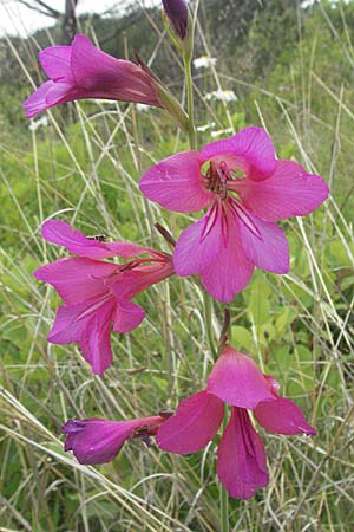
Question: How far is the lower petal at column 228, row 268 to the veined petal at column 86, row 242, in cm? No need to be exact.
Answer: 4

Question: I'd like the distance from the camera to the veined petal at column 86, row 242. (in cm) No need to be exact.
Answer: 29

